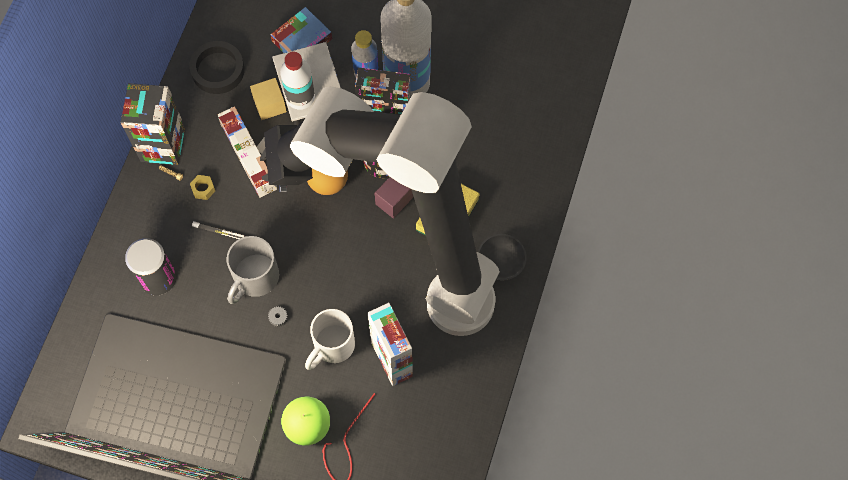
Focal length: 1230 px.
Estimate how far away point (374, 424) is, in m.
2.11
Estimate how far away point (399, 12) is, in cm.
207.3
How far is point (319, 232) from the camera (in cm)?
223.1
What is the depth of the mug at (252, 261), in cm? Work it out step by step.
Actual span ≈ 10.6 cm
Edge pixels: (252, 236), (253, 296)
Span in pixels = √((253 − 252)² + (296 − 236)²) = 60 px
Depth = focal length × actual span ÷ span in pixels = 1230 × 10.6 ÷ 60 = 217.3 cm
